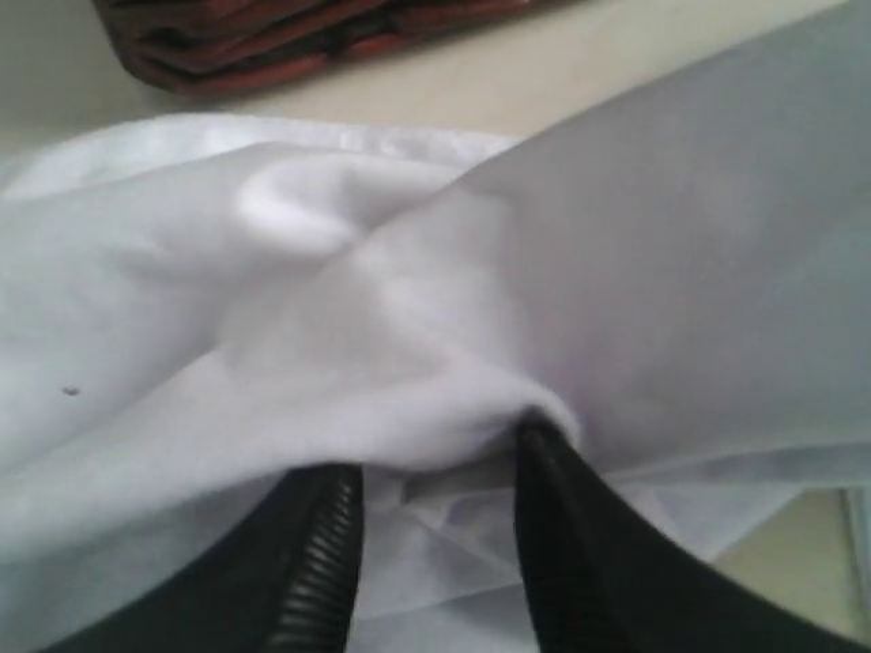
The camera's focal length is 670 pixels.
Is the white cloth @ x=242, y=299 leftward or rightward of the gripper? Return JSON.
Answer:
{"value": "left"}
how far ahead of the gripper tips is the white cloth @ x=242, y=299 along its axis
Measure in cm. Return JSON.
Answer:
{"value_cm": 4.3}
